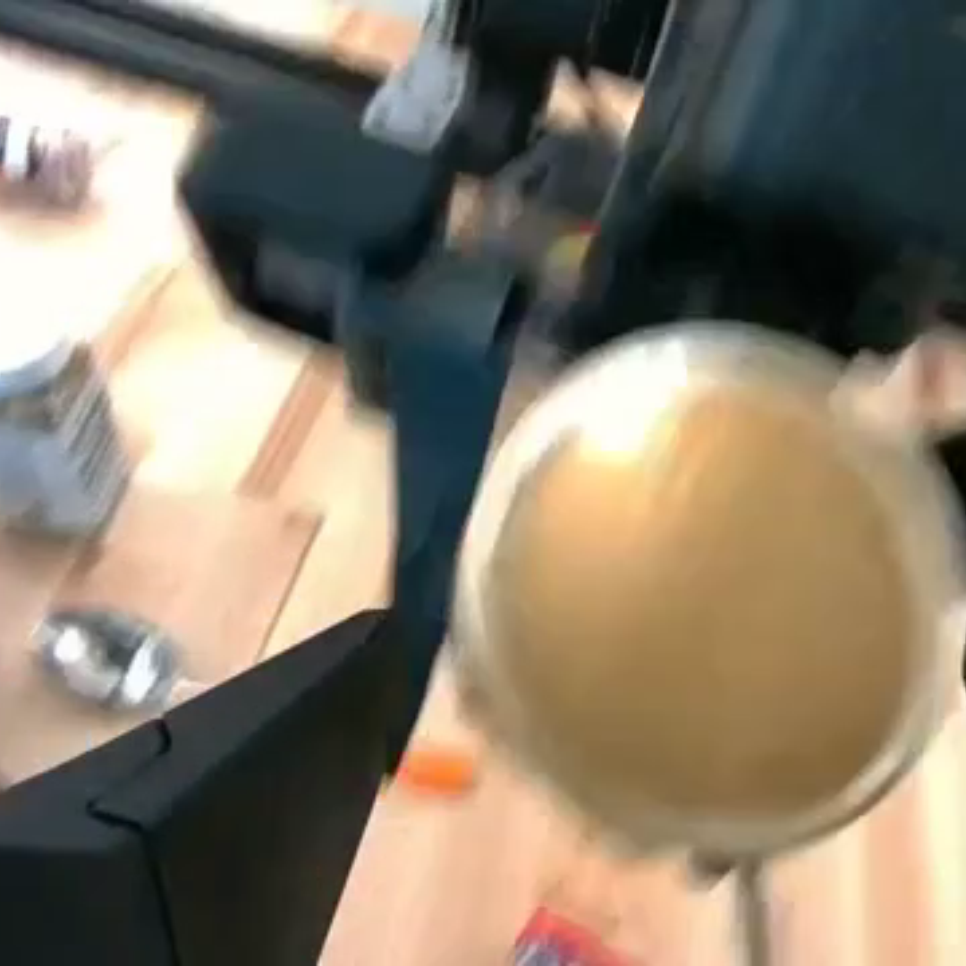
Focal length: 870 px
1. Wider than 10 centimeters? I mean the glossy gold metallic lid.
no
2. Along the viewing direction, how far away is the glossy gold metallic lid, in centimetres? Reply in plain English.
The camera sees the glossy gold metallic lid at a depth of 10.0 centimeters.
